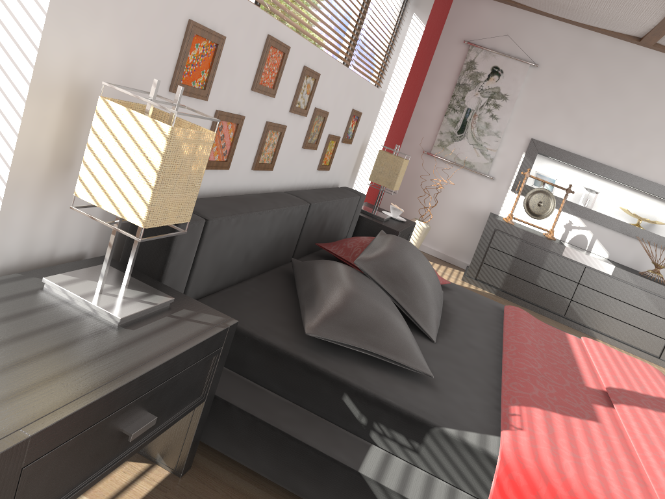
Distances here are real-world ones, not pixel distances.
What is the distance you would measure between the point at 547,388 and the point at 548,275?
3.00m

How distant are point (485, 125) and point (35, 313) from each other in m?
4.84

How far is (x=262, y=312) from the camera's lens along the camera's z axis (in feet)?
6.07

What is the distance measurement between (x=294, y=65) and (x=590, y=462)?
5.61 feet

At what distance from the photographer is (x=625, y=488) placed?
1.52 metres

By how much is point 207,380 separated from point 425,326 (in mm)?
1040

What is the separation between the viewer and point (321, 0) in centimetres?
313

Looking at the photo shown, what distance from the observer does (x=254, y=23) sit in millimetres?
1843

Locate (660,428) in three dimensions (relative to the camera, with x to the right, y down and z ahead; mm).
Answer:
(1144, 624, 2007)

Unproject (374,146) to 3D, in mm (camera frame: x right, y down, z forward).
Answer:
(354, -871, 4871)

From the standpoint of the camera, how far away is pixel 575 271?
188 inches

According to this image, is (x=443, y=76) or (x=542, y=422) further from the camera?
(x=443, y=76)

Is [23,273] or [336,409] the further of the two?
[336,409]

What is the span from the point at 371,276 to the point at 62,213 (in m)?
1.15

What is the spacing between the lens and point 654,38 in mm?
4436

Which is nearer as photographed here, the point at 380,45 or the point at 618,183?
the point at 380,45

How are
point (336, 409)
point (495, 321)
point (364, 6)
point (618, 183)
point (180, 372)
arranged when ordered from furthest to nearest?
point (618, 183), point (364, 6), point (495, 321), point (336, 409), point (180, 372)

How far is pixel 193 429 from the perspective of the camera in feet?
4.74

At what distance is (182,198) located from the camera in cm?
123

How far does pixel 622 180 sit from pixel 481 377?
3.82 m

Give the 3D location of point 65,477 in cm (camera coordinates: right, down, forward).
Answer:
(-44, 38, 95)

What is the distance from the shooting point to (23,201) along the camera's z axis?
1235 millimetres

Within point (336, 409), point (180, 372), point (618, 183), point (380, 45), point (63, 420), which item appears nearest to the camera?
point (63, 420)
